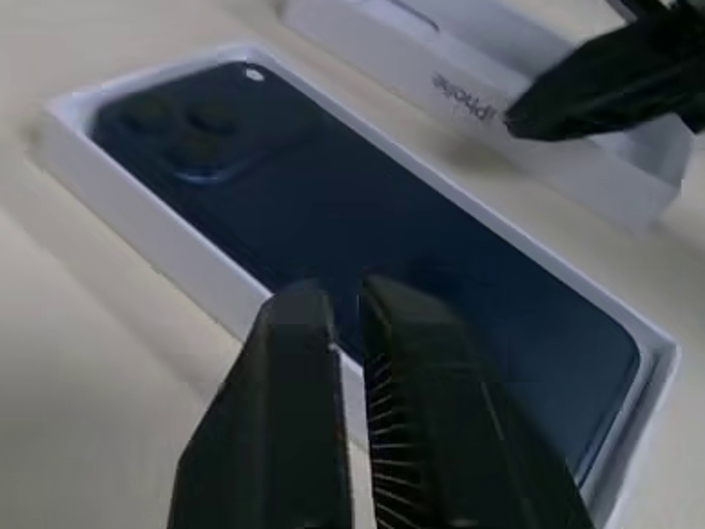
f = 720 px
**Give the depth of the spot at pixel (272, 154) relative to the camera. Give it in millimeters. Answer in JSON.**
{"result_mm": 213}

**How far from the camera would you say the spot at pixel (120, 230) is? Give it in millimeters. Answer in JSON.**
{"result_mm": 186}

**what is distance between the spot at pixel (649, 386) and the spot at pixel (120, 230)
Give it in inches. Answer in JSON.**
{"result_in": 6.0}

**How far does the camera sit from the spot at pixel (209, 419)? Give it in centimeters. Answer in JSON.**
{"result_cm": 7.0}

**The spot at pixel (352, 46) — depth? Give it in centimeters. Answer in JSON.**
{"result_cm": 30.4}

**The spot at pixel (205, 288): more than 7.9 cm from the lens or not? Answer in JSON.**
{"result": true}

